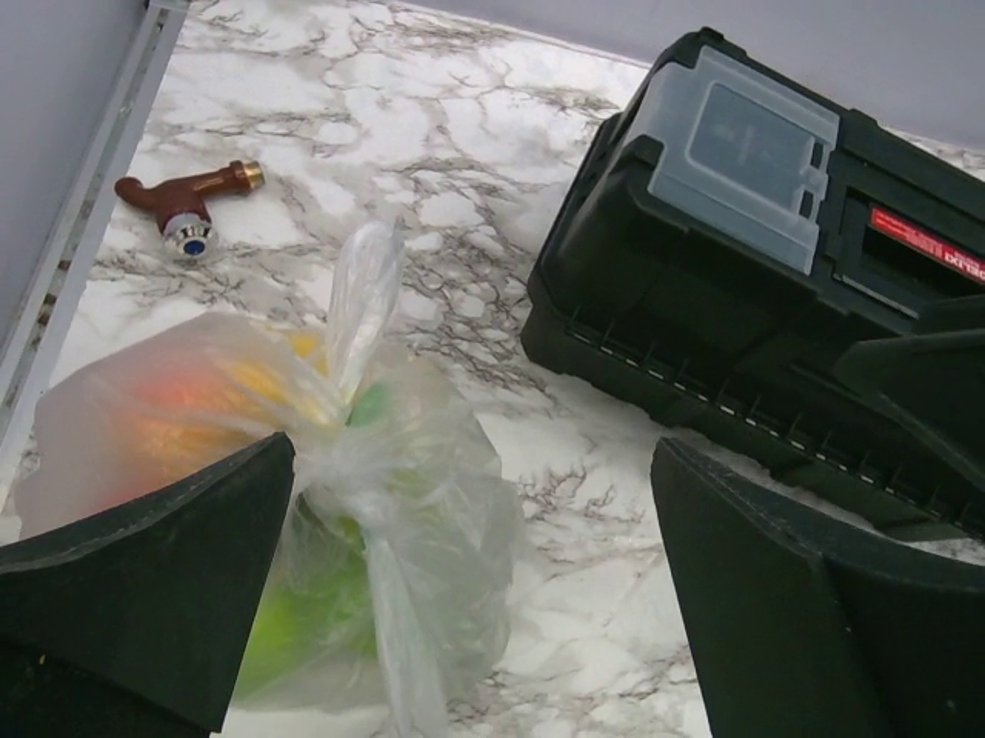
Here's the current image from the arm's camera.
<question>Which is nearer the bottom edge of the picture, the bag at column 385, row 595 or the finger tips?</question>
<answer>the bag at column 385, row 595</answer>
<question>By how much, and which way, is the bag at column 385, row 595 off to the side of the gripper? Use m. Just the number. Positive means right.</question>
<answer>-0.049</answer>
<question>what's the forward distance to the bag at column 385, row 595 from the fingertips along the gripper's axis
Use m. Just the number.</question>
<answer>0.026</answer>
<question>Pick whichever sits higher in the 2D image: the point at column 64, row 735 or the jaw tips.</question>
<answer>the jaw tips</answer>
